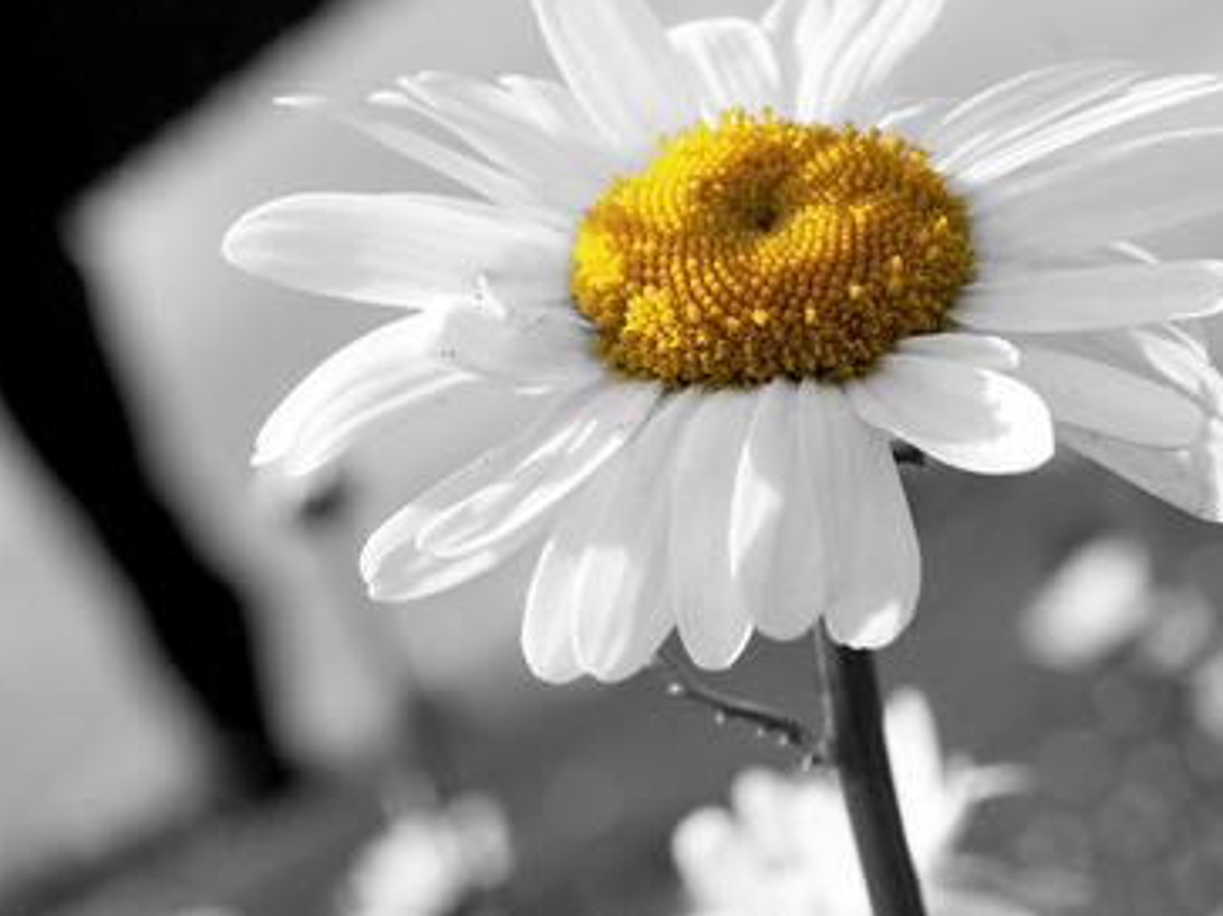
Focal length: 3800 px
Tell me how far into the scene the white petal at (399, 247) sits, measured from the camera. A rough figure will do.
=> About 0.19 m from the camera.
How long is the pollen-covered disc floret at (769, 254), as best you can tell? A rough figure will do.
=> My estimate is 0.02 m.
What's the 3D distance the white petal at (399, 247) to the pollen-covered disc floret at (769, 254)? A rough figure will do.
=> That's roughly 0.02 m.
